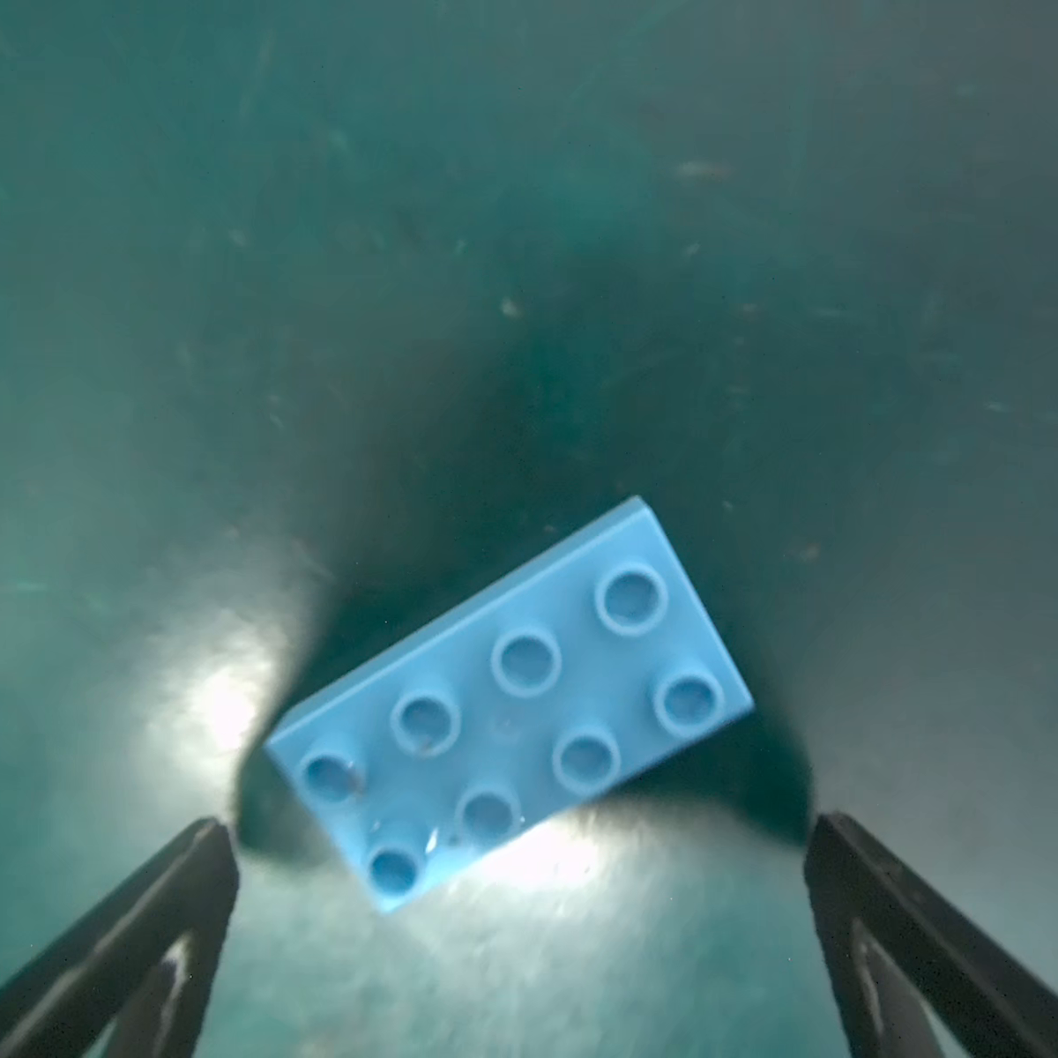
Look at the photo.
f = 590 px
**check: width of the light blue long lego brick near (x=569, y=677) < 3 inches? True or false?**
true

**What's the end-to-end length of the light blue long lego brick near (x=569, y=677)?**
Best guess, 6.2 centimeters.

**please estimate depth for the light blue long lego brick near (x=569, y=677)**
Close to 8.4 centimeters.

